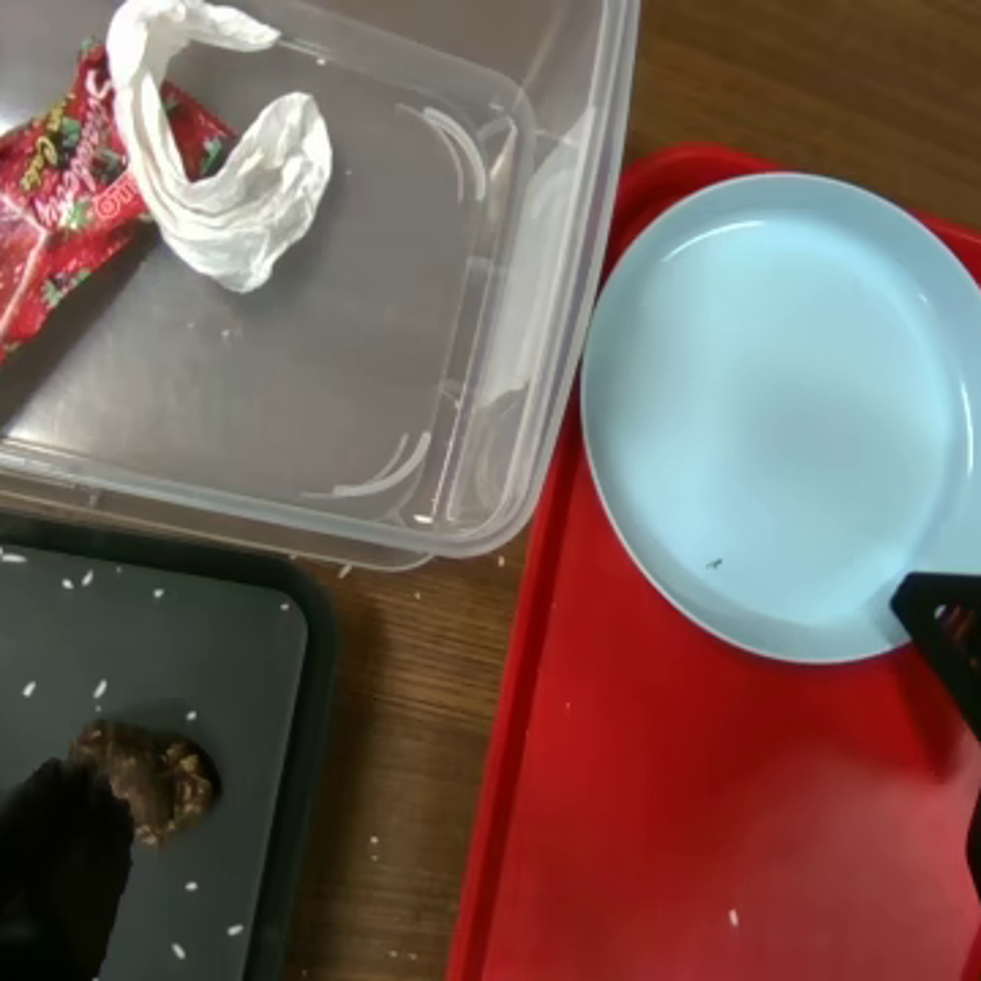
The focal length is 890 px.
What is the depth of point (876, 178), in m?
0.38
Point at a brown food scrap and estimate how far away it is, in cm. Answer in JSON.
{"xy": [156, 767], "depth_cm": 26.6}
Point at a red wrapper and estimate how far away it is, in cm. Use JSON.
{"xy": [42, 213], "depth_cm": 27.2}
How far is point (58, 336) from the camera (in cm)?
28.4
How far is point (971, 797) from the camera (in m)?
0.35
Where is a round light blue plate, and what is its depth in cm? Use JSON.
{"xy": [805, 437], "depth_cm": 34.8}
